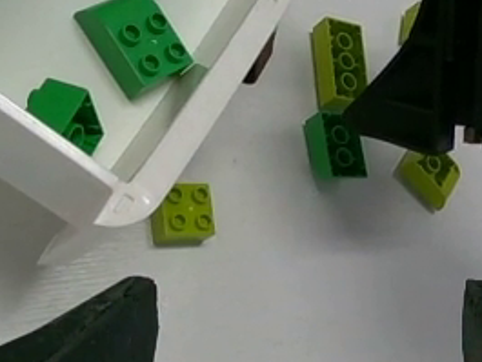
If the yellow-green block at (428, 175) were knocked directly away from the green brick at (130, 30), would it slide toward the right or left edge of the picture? right
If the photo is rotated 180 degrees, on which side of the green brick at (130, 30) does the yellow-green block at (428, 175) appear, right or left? left
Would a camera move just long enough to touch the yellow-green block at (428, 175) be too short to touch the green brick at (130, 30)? no
